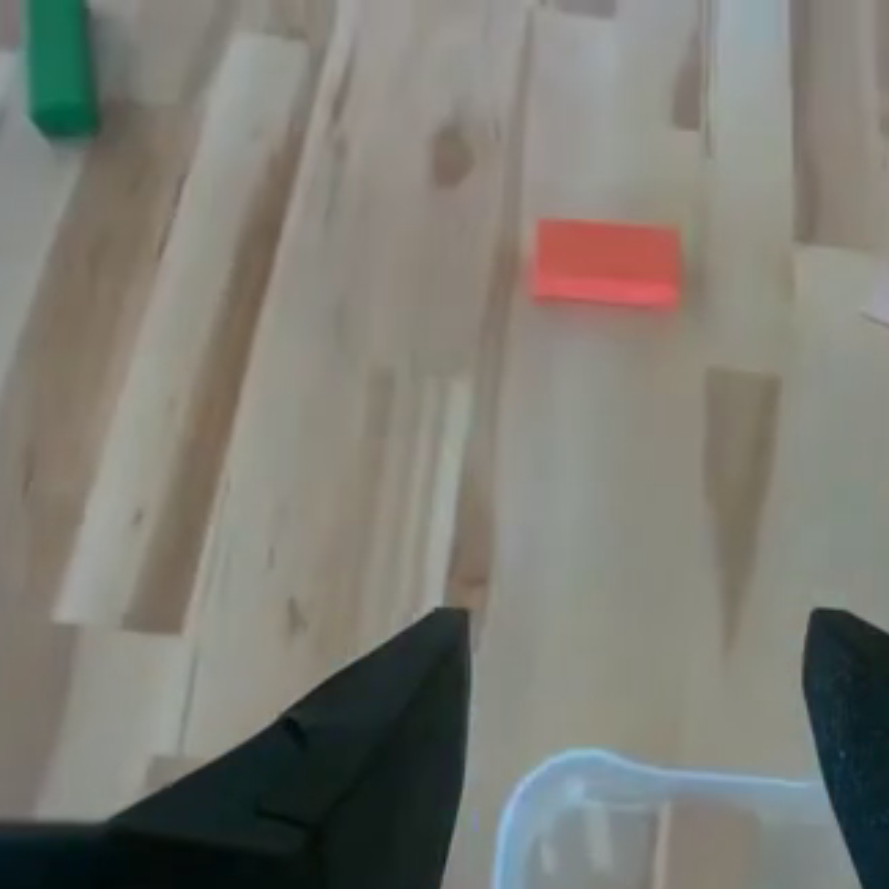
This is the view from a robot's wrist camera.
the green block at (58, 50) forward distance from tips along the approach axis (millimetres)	320
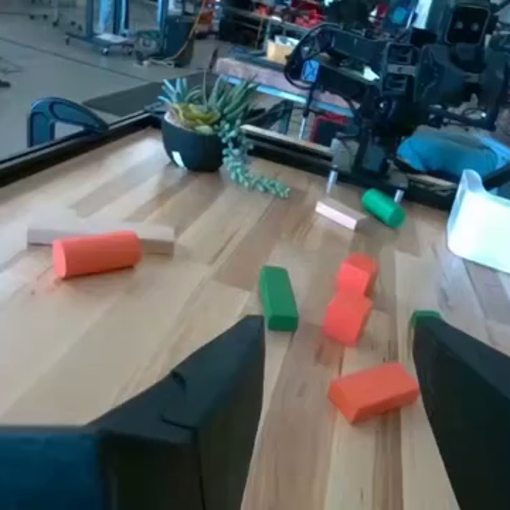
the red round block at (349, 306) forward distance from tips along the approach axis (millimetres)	236
